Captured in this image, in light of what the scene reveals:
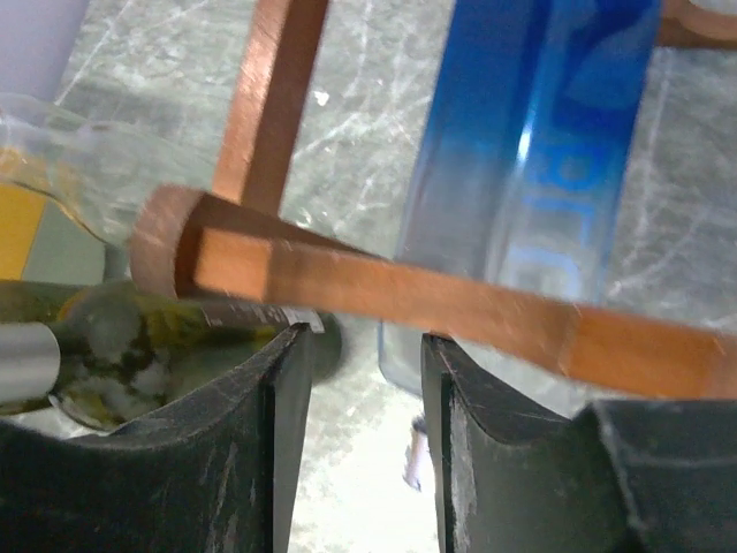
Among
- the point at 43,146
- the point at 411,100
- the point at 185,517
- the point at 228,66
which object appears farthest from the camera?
the point at 228,66

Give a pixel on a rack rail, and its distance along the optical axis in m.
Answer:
(408, 294), 0.130 m

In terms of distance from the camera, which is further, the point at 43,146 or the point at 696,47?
the point at 696,47

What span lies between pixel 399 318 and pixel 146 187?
16.8cm

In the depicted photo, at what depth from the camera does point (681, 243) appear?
31.7cm

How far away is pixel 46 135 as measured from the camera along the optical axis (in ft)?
0.695

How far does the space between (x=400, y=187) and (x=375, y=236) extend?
0.043 m

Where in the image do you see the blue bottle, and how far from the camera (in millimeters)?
[534,173], 180 millimeters

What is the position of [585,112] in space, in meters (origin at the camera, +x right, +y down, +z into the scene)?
(0.080, -0.061, 0.181)

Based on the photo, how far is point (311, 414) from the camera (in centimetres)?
40.4

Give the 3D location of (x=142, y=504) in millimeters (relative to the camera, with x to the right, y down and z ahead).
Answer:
(-24, 24, 54)

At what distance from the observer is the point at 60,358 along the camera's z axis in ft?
0.662

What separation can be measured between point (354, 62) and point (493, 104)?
0.272 meters

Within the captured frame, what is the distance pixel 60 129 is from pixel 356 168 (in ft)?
0.746

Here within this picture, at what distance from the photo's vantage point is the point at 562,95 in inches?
7.10

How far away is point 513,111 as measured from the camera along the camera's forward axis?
180 mm

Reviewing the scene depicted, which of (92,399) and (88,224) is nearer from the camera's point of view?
(92,399)

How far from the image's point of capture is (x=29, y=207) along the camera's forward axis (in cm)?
39.2

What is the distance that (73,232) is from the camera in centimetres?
43.1
